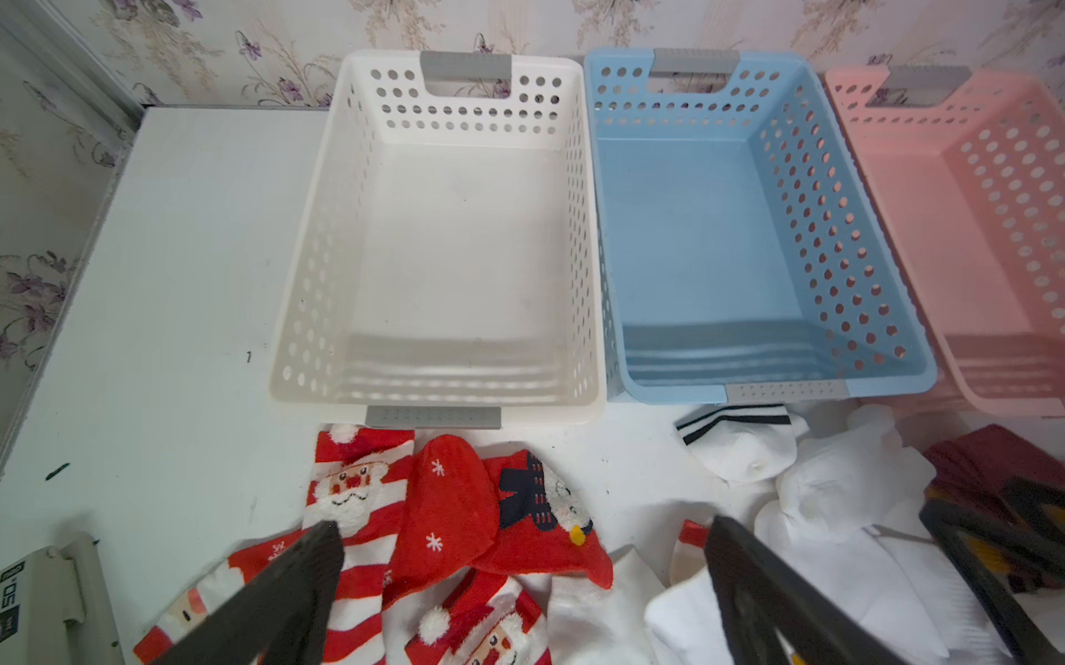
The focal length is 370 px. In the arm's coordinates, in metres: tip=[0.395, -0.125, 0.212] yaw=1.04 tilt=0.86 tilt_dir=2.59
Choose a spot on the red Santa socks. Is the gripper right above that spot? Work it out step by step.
Red Santa socks: at (444, 506)
Where the gripper would land: (518, 510)
Gap right in the image ≈ -0.051 m
Gap up in the image ≈ 0.002 m
Image right, in the arm's axes = (cos(yaw), sin(yaw)) = (cos(1.04), sin(1.04)) = (0.506, 0.862)
Image up, in the arm's axes = (-sin(yaw), cos(yaw)) = (-0.862, 0.506)
Move = gap right × image right + gap up × image up = -0.051 × (0.506, 0.862) + 0.002 × (-0.862, 0.506) = (-0.028, -0.043) m
Target = tip + move = (0.395, -0.125) + (-0.028, -0.043) = (0.367, -0.168) m
Length of the move = √((-0.028)² + (-0.043)²) = 0.051 m
Lined up (within 0.02 m)? 0.051 ≥ 0.02, so no
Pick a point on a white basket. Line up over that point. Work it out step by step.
White basket: at (299, 288)
Where the gripper would land: (518, 510)
Gap right in the image ≈ -0.149 m
Gap up in the image ≈ 0.129 m
Image right, in the arm's axes = (cos(yaw), sin(yaw)) = (cos(1.04), sin(1.04)) = (0.506, 0.862)
Image up, in the arm's axes = (-sin(yaw), cos(yaw)) = (-0.862, 0.506)
Move = gap right × image right + gap up × image up = -0.149 × (0.506, 0.862) + 0.129 × (-0.862, 0.506) = (-0.187, -0.063) m
Target = tip + move = (0.395, -0.125) + (-0.187, -0.063) = (0.208, -0.188) m
Length of the move = √((-0.187)² + (-0.063)²) = 0.197 m
Lined up before moving (within 0.02 m)? 0.197 ≥ 0.02, so no
